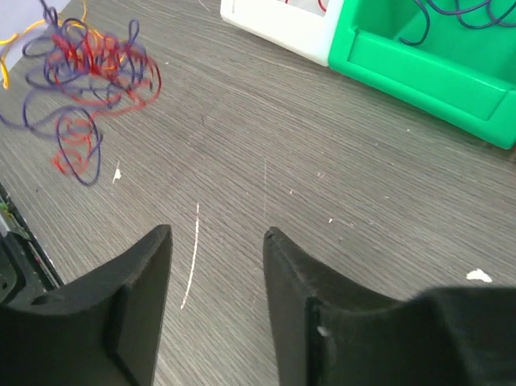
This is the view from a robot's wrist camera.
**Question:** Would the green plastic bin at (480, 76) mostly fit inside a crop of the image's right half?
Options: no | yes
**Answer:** yes

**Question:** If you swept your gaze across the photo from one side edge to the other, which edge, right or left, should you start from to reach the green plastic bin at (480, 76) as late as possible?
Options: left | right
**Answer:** left

